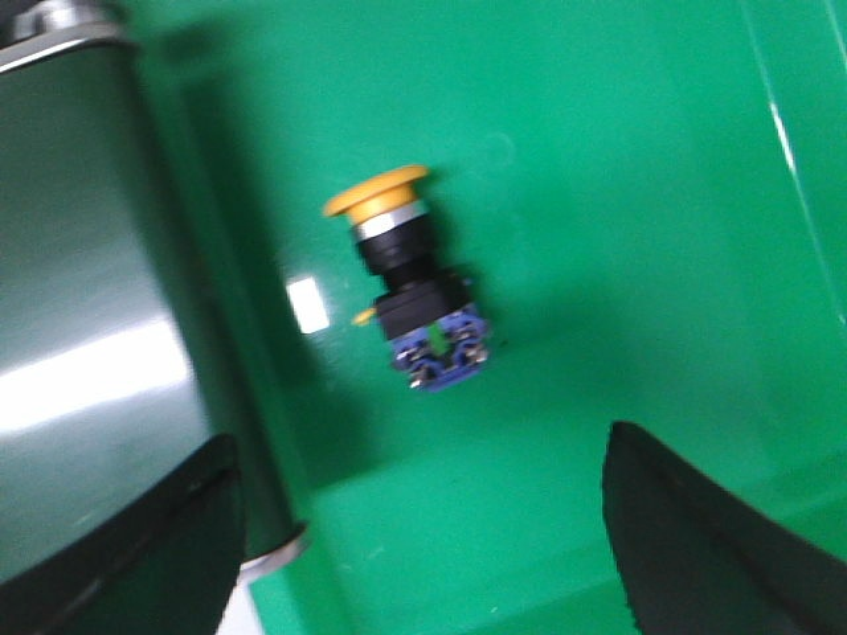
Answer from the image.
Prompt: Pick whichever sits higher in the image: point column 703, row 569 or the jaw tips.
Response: the jaw tips

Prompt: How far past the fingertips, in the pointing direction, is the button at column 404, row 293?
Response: around 0.114 metres

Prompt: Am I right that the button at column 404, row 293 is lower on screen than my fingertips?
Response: no

